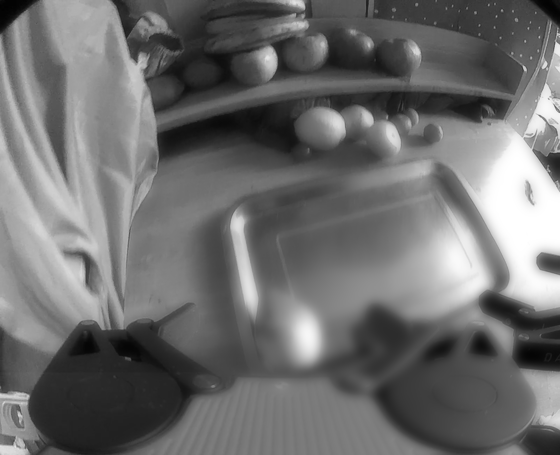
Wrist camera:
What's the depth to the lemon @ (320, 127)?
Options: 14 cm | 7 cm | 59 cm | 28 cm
28 cm
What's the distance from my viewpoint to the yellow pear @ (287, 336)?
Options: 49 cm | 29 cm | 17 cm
17 cm
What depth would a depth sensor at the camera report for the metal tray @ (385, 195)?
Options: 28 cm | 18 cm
28 cm
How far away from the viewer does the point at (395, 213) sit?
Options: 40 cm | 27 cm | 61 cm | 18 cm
27 cm
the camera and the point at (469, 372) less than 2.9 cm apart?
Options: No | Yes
No
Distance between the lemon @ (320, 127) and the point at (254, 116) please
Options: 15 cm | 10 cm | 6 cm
10 cm
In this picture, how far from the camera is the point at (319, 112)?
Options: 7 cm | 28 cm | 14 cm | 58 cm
28 cm
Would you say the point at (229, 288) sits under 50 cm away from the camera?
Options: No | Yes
Yes
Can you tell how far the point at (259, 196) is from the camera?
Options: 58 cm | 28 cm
28 cm
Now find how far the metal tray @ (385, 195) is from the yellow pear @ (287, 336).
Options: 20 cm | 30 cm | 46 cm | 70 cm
20 cm
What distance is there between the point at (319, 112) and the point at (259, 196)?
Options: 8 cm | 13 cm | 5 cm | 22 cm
13 cm
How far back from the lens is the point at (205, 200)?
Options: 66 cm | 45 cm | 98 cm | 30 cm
30 cm
